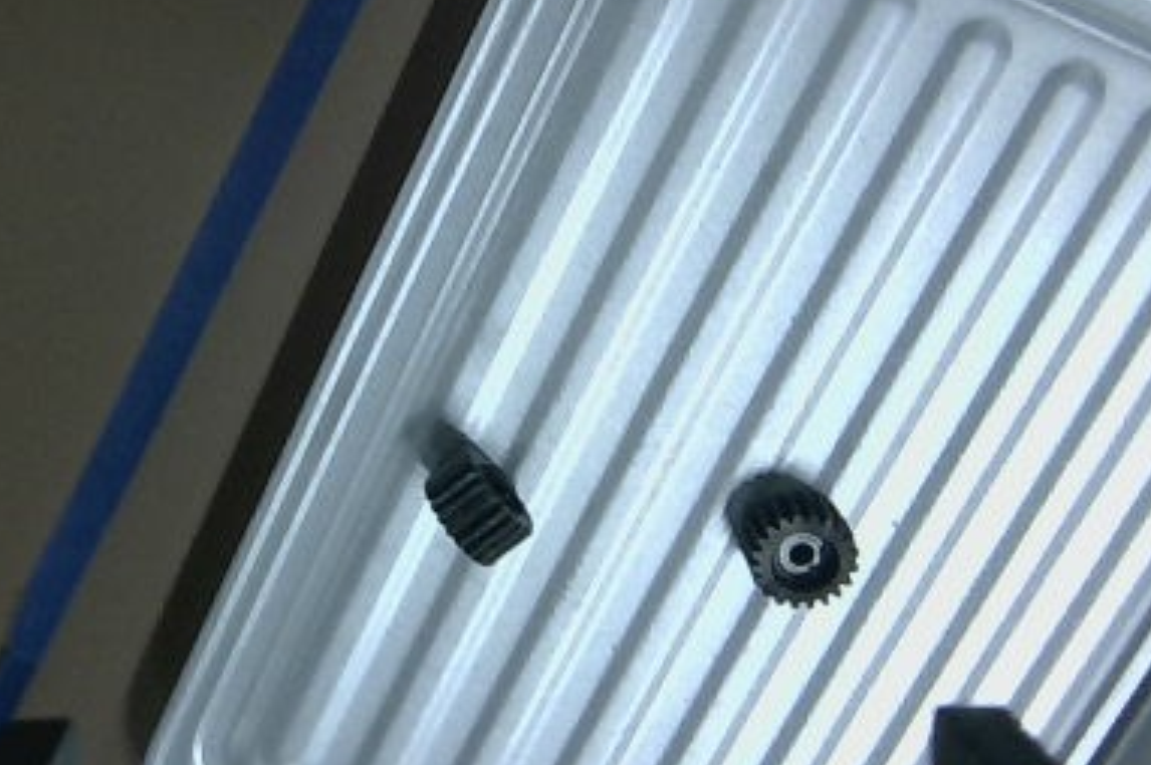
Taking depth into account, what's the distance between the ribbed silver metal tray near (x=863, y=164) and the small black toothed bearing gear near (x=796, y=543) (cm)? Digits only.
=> 7.9
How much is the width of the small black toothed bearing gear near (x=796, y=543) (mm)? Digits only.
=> 20
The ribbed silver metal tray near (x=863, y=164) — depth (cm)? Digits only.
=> 27.4
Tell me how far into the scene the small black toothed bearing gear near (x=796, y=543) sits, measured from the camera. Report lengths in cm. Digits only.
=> 28.7
